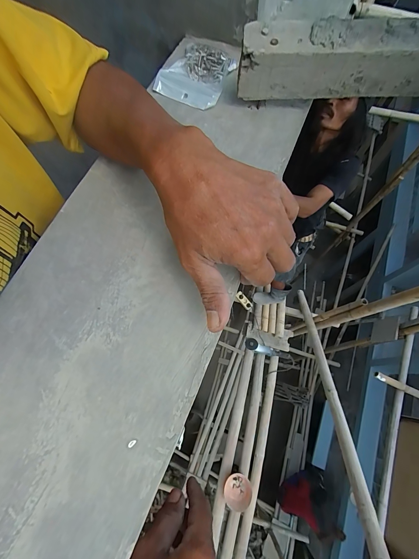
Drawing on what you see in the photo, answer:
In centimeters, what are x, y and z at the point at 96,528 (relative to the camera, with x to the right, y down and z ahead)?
(-7.9, 17.4, 18.5)

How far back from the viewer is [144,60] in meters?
0.436

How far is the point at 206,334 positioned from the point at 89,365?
0.338 feet

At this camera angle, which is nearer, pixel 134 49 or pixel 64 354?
pixel 64 354

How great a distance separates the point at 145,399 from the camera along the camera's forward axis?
8.49 inches

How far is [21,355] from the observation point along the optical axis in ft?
0.746

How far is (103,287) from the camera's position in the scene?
250 mm

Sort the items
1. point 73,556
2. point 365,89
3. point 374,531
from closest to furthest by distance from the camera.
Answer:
point 73,556, point 365,89, point 374,531

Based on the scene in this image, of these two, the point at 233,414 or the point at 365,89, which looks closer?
the point at 365,89

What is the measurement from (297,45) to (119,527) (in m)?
0.442

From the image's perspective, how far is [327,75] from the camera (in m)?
0.285

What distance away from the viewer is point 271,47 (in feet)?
0.876

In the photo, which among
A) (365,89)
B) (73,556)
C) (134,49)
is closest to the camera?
(73,556)

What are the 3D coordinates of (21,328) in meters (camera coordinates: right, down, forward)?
(-0.167, 0.044, 0.235)

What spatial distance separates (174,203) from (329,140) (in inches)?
43.13

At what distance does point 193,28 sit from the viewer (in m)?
0.377

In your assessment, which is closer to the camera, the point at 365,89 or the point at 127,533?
the point at 127,533

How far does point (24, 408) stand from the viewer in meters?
0.212

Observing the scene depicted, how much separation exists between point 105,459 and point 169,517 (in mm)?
86

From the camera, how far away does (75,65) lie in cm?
25.4

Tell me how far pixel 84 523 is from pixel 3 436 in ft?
0.294

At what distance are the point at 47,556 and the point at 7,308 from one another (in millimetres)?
188

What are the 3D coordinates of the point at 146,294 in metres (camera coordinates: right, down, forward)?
(-0.059, 0.014, 0.247)
